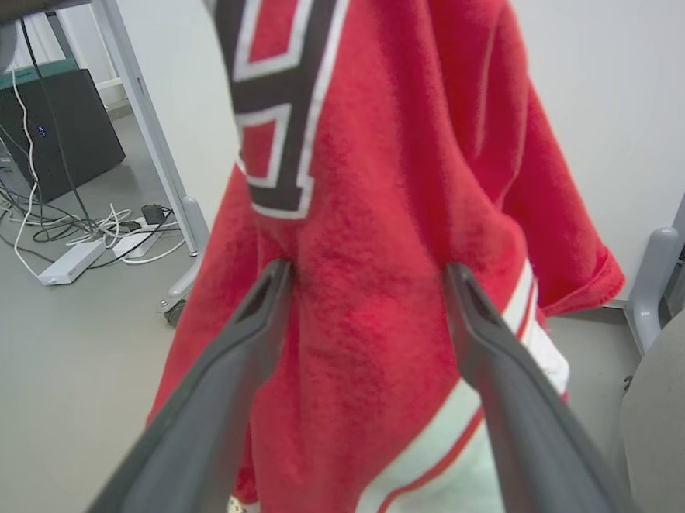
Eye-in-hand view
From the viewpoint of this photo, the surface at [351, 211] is 0.099 m away.
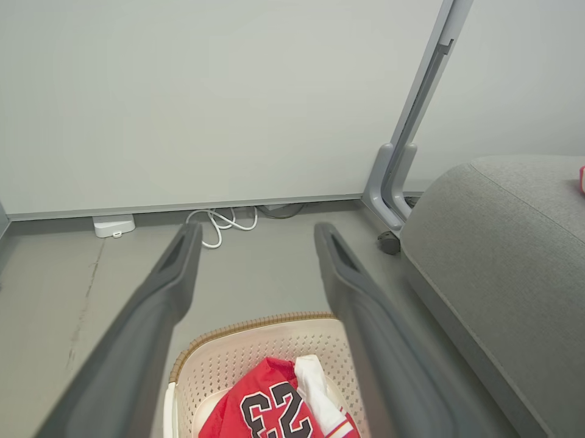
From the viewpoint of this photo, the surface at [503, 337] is 0.465 m away.
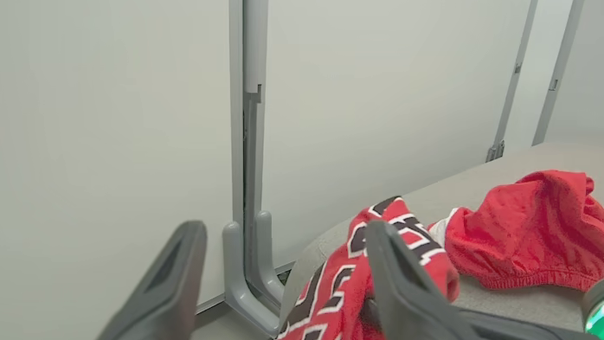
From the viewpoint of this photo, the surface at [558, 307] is 0.430 m away.
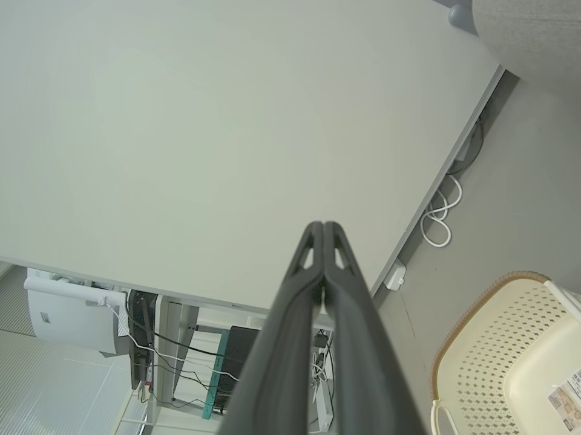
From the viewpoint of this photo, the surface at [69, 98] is 0.671 m away.
